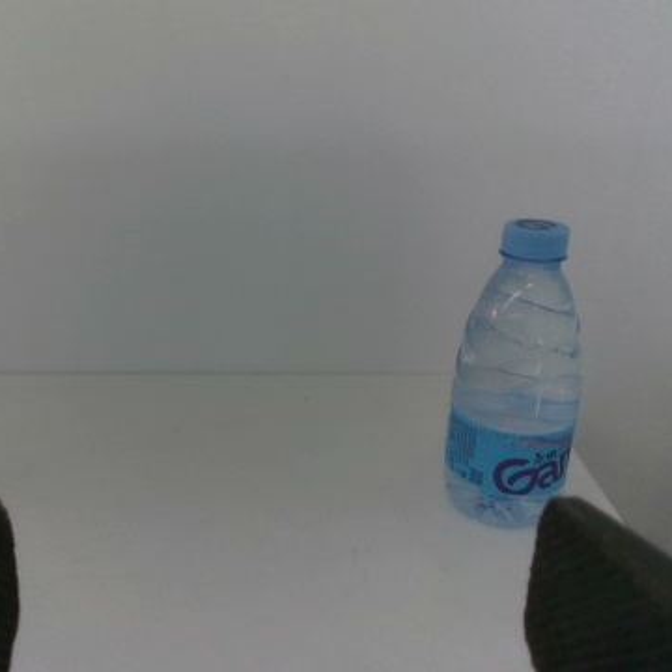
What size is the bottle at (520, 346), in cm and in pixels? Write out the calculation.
Physical span ≈ 16.4 cm
Edge pixels: (500, 524), (535, 220)
Span in the image = sqrt((535 - 500)^2 + (524 - 220)^2) = 306 px
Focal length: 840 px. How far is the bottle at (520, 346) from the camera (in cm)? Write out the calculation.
Depth = focal length * physical span / span in the image = 840 * 16.4 / 306 = 45.0 cm
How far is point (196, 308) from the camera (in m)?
0.643
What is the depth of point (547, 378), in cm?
43.7
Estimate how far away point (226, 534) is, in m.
0.454
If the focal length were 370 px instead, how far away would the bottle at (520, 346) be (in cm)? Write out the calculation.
Depth = focal length * physical span / span in the image = 370 * 16.4 / 306 = 19.8 cm
